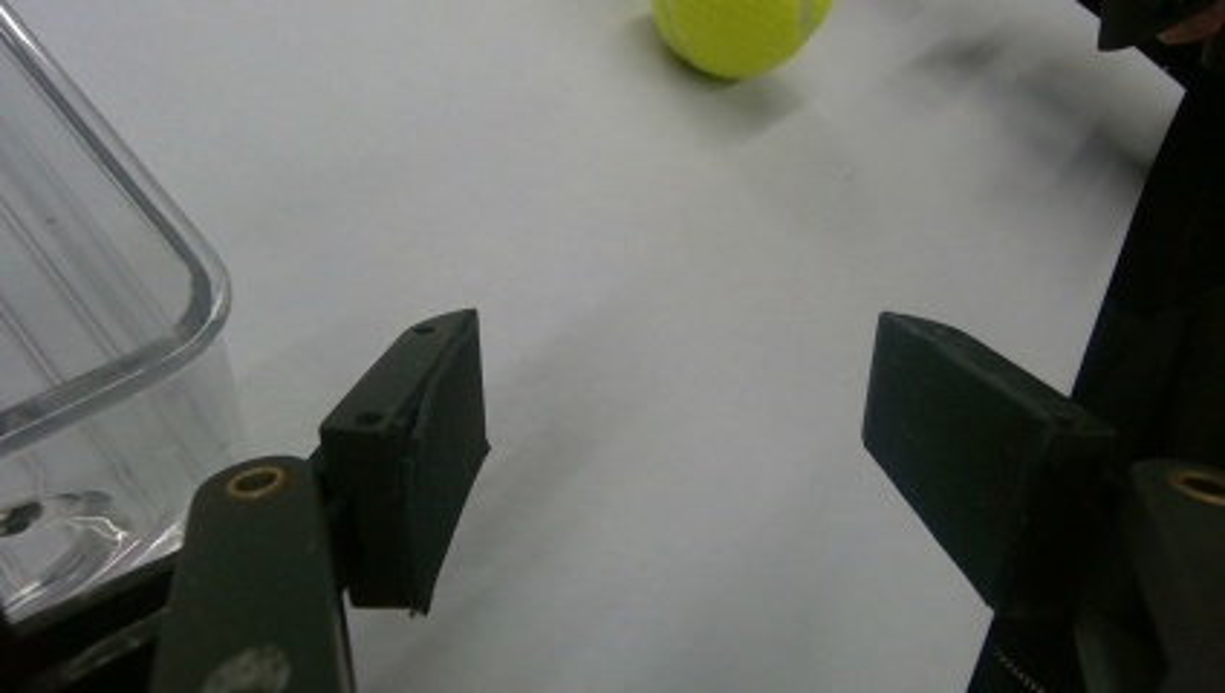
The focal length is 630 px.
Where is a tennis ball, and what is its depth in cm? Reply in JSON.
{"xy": [732, 36], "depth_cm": 21.3}
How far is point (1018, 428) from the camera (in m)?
0.07
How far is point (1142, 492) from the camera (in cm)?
6.3
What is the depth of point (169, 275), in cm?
13.8
